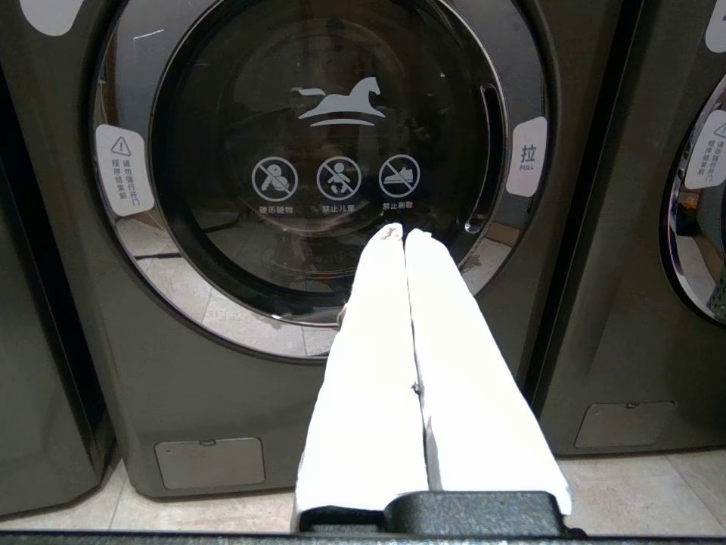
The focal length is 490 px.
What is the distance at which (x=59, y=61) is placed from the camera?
0.47 m

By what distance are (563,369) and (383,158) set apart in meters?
0.49

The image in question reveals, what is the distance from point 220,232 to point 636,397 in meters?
0.74

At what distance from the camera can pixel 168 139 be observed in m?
0.53

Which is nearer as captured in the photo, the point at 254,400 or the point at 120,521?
the point at 254,400

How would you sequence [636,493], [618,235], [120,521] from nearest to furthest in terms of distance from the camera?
1. [618,235]
2. [120,521]
3. [636,493]

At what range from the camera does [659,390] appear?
846mm

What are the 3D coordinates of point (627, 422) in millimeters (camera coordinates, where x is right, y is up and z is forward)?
(471, -268, 880)

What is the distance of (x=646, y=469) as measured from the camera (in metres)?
0.92

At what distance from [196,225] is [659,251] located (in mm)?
628

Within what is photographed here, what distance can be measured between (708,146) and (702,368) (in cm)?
40.0

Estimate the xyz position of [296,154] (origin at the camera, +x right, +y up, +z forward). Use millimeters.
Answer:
(-76, 134, 567)

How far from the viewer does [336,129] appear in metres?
0.56

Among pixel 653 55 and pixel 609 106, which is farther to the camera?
pixel 609 106

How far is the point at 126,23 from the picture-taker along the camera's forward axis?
47.0 centimetres

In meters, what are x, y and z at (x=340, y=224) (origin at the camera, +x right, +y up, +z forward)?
(-0.028, 0.059, 0.617)

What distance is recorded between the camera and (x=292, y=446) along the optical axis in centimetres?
78.9

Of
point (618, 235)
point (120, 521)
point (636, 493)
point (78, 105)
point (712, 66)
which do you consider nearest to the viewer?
point (78, 105)

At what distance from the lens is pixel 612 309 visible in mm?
753

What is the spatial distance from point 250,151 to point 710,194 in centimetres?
59.8

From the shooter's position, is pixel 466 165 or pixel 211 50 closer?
pixel 211 50

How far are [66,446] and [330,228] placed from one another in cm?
54.4

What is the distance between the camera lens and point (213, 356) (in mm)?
676
